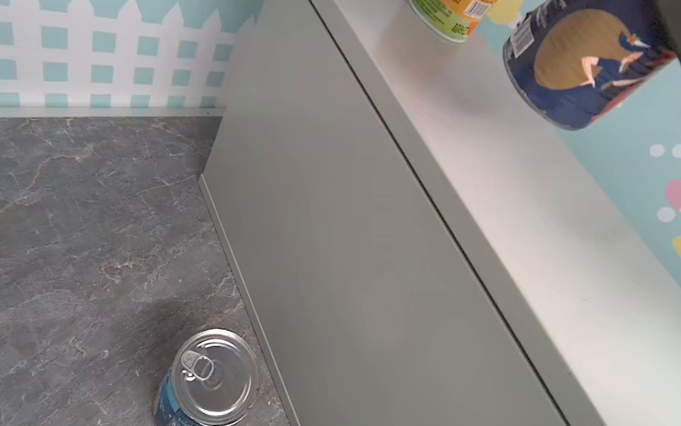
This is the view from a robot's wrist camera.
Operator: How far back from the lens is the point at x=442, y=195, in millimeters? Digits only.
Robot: 294
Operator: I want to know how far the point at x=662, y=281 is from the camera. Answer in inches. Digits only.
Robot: 14.5
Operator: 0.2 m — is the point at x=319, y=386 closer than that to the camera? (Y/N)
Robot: N
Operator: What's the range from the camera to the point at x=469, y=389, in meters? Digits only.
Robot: 0.294
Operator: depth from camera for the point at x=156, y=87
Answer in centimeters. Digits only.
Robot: 65.8
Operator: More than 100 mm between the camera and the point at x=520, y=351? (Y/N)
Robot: Y
